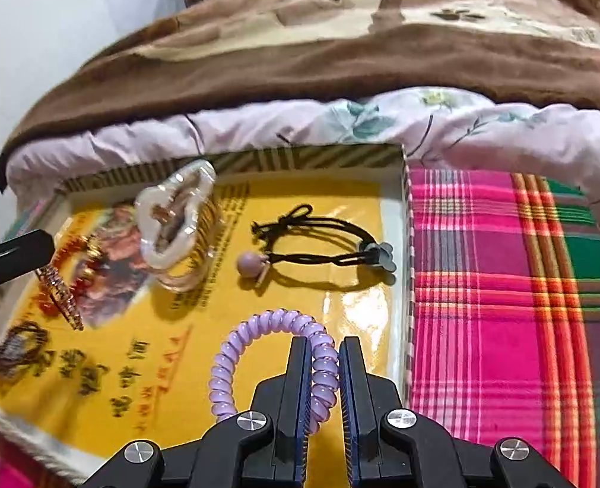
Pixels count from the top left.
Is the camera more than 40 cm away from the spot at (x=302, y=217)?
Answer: No.
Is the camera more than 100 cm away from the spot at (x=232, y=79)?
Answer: No.
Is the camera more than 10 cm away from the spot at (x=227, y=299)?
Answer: Yes.
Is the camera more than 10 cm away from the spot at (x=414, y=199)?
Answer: Yes.
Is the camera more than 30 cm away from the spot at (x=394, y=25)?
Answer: Yes.
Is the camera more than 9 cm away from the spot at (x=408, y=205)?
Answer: Yes.
